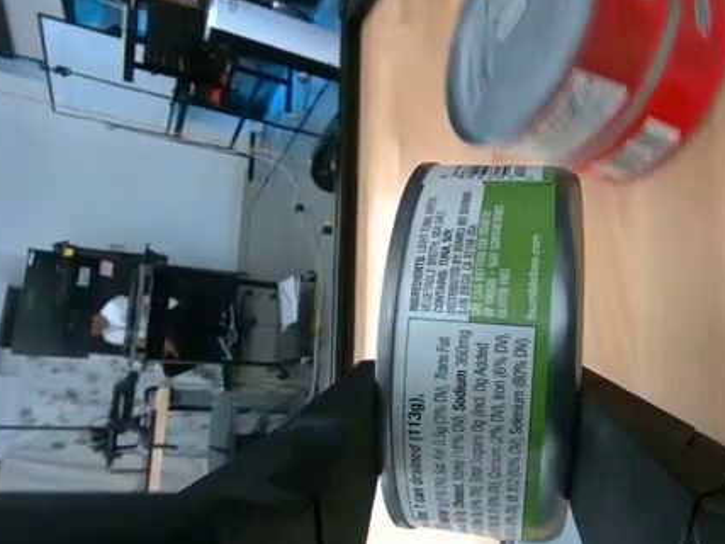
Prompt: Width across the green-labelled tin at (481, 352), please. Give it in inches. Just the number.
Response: 1.2

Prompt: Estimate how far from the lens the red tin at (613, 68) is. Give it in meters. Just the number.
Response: 0.161

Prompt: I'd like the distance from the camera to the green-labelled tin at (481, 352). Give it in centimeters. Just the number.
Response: 8.3

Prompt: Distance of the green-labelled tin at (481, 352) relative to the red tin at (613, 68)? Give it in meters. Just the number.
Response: 0.119

